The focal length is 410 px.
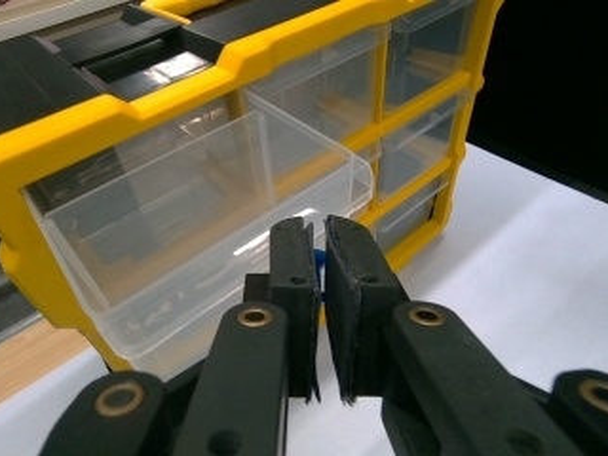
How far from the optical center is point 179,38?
238 millimetres

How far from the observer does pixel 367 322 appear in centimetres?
7.9

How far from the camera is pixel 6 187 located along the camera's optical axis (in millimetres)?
158

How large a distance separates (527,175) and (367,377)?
0.601 m

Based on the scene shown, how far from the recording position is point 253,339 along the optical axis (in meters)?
0.066

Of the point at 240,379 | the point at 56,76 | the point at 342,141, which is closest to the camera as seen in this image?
the point at 240,379

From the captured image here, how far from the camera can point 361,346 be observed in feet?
0.263

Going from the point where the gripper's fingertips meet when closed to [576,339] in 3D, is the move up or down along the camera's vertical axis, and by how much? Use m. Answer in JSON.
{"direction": "down", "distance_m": 0.103}

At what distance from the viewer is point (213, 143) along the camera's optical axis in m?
0.199

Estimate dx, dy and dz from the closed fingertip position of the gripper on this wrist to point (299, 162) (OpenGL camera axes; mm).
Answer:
(-4, 40, -96)

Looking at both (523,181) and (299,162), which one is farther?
(523,181)

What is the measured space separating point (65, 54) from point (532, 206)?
547mm

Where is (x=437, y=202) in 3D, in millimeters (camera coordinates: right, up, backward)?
(156, 30, -497)

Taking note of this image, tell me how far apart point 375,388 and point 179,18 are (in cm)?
24.9

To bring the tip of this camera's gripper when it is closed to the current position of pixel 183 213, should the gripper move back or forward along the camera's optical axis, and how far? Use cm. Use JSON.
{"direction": "forward", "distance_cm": 9.6}

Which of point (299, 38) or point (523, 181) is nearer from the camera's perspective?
point (299, 38)

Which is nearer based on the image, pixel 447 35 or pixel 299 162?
pixel 299 162

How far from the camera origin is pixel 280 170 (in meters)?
0.225

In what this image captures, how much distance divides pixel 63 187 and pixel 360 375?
16.0 cm

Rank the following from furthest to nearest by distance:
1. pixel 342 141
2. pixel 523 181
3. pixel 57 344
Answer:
pixel 523 181, pixel 57 344, pixel 342 141

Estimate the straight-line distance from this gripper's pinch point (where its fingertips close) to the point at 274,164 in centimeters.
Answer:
12.2

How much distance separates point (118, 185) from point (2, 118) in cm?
6.1

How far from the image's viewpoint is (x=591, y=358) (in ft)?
1.338

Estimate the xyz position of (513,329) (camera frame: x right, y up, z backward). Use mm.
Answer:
(211, -103, -433)

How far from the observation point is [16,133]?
0.161 meters

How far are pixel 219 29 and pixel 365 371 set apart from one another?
0.212 m

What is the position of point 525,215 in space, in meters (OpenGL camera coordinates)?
(0.278, 0.016, -0.542)
